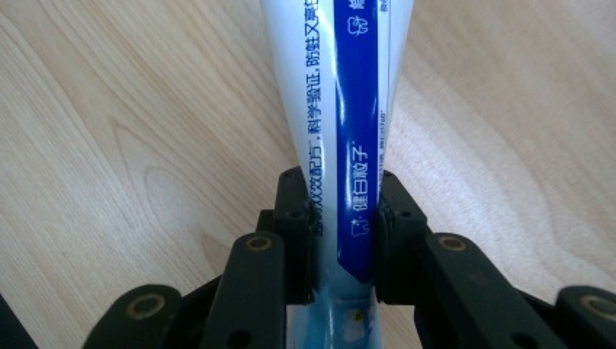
Q1. Please give distance of the point at x=446, y=31 from the point at x=346, y=284.
A: 27.9 cm
B: 18.7 cm
C: 12.5 cm
A1. C

Q2. What's the distance from my viewpoint to the point at x=346, y=284?
A: 24.2 cm
B: 41.9 cm
C: 8.1 cm
D: 14.0 cm
A2. C

Q3. Depth to the point at x=594, y=169, please.
A: 6.8 cm
B: 13.8 cm
C: 27.9 cm
A3. B

